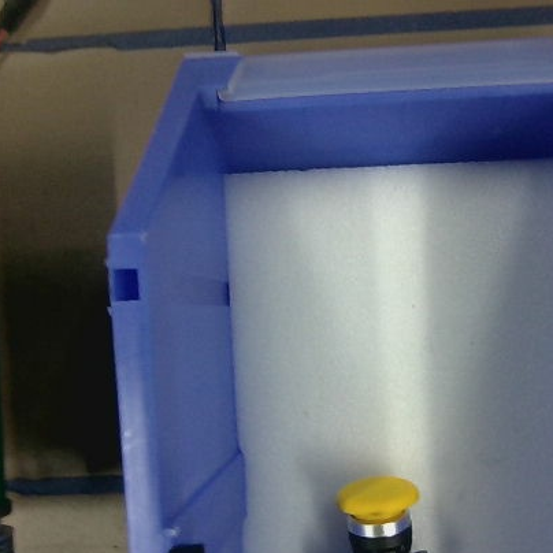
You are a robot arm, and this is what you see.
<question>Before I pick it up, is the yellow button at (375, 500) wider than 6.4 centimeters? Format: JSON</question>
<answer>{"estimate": false}</answer>
